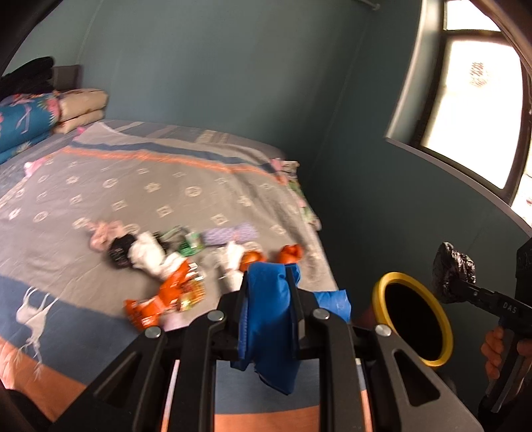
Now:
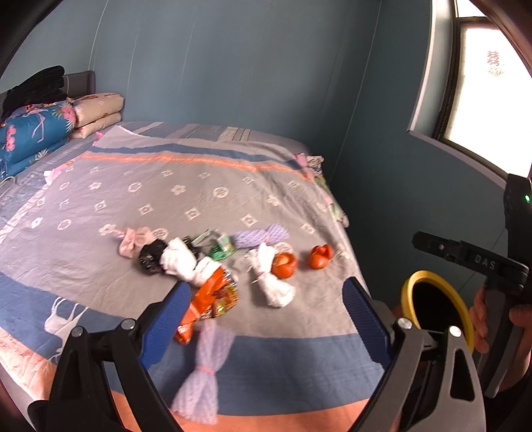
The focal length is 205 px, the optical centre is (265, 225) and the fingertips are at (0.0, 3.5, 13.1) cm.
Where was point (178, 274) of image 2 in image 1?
[146, 268]
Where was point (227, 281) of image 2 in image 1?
[192, 275]
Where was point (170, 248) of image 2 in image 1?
[139, 242]
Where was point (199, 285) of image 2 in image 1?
[165, 279]
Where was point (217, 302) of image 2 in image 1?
[183, 297]
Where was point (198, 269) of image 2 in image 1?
[166, 264]
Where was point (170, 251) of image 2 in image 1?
[139, 244]
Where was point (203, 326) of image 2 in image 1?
[167, 320]
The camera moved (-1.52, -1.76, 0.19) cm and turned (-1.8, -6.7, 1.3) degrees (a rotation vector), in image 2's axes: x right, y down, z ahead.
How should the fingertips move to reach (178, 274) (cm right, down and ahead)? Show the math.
In image 1: (146, 268)
Lens distortion: too large to triangulate
Depth ≈ 32.6 cm
Right of the camera ≈ -15.2 cm
Down from the camera ≈ 8.6 cm
From the fingertips = (right, down, depth) - fingertips = (-15.2, 8.6, 32.6) - (0.0, 3.5, 13.1) = (-15.2, 5.1, 19.5) cm
Would closing now pinch that exact spot? no
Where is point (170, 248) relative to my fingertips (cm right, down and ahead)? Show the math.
In image 1: (139, 242)
Lens distortion: too large to triangulate
Depth ≈ 33.8 cm
Right of the camera ≈ -17.1 cm
Down from the camera ≈ 4.1 cm
From the fingertips = (right, down, depth) - fingertips = (-17.1, 4.1, 33.8) - (0.0, 3.5, 13.1) = (-17.1, 0.6, 20.7) cm
Would closing now pinch that exact spot? no
